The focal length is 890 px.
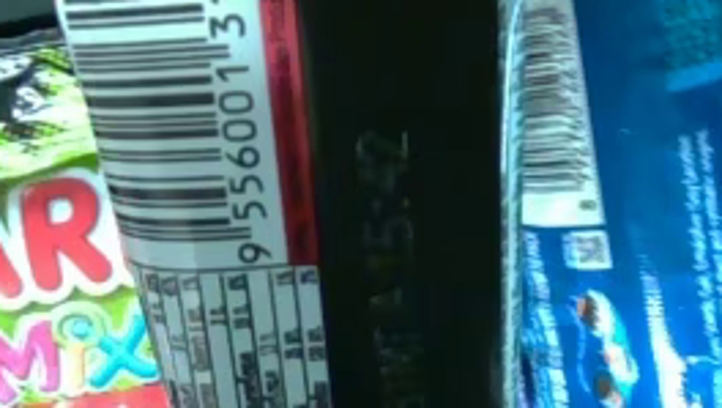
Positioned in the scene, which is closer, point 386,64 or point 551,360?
point 386,64

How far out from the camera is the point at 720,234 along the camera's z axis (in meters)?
0.140

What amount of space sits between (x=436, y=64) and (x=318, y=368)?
0.076 feet

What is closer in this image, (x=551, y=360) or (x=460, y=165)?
(x=460, y=165)

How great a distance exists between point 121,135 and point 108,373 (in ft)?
0.364

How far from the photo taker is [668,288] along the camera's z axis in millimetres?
139

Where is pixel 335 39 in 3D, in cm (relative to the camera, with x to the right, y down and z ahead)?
(-0.2, -1.0, 5.8)

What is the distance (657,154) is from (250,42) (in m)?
0.094

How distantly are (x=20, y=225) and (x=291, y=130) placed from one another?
0.117 metres

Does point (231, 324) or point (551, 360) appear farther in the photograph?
point (551, 360)

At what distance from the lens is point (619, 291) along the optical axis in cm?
14.1

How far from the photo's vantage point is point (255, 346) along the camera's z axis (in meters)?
0.064

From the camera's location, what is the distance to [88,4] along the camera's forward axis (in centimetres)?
6.0

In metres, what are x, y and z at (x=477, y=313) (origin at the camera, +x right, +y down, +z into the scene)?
(0.008, 0.008, 0.062)

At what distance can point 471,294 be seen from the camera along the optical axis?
0.062 m

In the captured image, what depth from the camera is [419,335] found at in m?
0.063

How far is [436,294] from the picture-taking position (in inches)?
2.43

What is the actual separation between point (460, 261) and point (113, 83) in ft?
0.087

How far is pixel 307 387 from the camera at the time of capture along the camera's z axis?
65mm

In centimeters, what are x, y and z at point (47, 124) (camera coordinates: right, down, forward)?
(-5.6, -1.4, 16.0)

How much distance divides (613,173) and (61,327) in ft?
0.331
